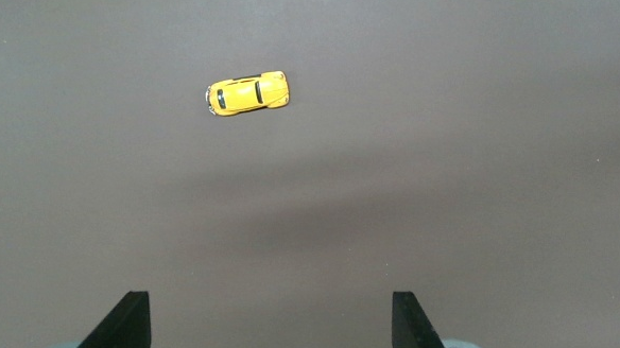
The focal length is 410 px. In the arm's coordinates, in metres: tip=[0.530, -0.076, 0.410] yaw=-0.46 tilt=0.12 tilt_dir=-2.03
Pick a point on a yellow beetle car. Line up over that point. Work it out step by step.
Yellow beetle car: at (235, 96)
Going straight down, the gripper lands at: (290, 126)
Offset right in the image ≈ -0.070 m
Offset up in the image ≈ 0.047 m
Image right, in the arm's axes = (cos(yaw), sin(yaw)) = (cos(-0.46), sin(-0.46)) = (0.896, -0.444)
Image up, in the arm's axes = (-sin(yaw), cos(yaw)) = (0.444, 0.896)
Move = offset right × image right + offset up × image up = -0.070 × (0.896, -0.444) + 0.047 × (0.444, 0.896) = (-0.042, 0.073) m
New position = tip + move = (0.530, -0.076) + (-0.042, 0.073) = (0.488, -0.003) m
Length of the move = √((-0.042)² + 0.073²) = 0.084 m
Lined up to begin with (within 0.02 m)? 0.084 ≥ 0.02, so no
